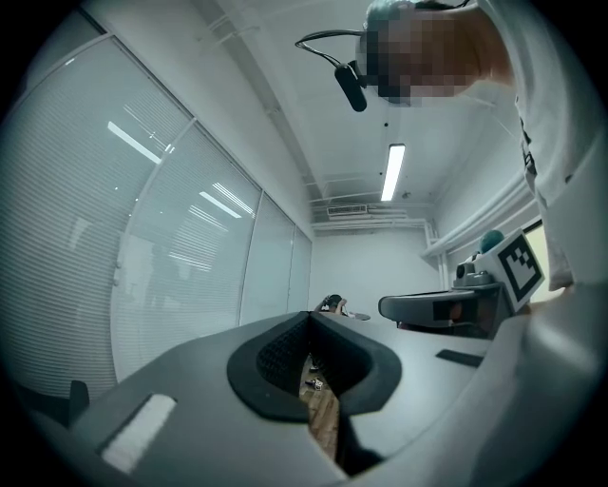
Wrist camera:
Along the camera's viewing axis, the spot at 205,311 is 3 feet out.
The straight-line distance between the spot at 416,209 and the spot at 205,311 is 15 feet.
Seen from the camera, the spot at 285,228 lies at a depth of 8 feet.
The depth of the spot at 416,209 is 10 feet.
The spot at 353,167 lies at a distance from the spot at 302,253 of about 7 feet.
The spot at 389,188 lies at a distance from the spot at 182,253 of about 9 feet.
